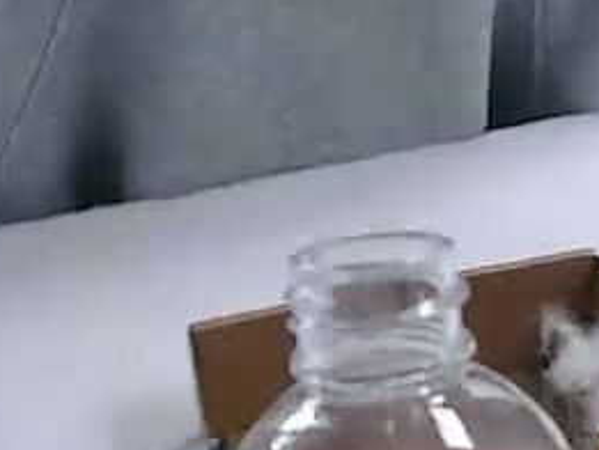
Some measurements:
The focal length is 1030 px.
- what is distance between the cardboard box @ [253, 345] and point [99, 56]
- 0.185 m.
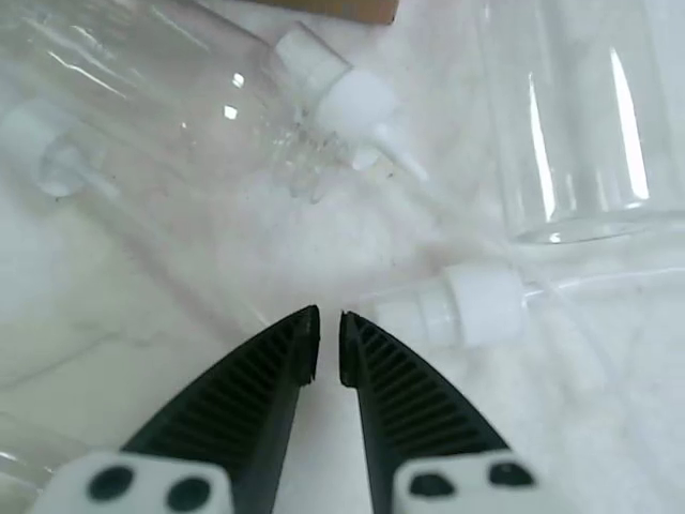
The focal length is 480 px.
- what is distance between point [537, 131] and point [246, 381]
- 0.129 m.
